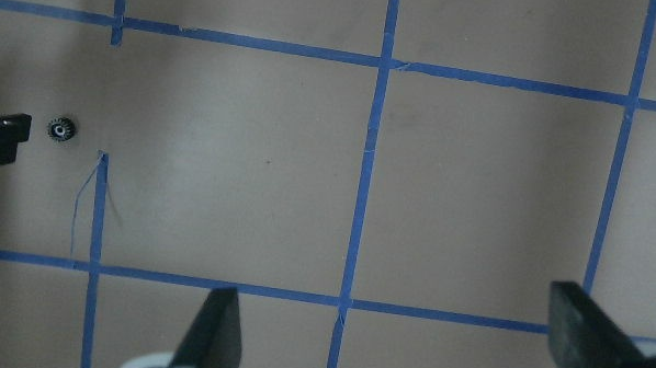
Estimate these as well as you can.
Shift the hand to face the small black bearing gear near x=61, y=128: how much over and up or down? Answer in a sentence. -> You point straight at the small black bearing gear near x=61, y=128 after moving 28.3 centimetres to the left and 0.8 centimetres up.
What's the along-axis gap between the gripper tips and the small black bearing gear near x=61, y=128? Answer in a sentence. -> In the pointing direction, the distance still to close between the jaws and the small black bearing gear near x=61, y=128 is 31.4 centimetres.
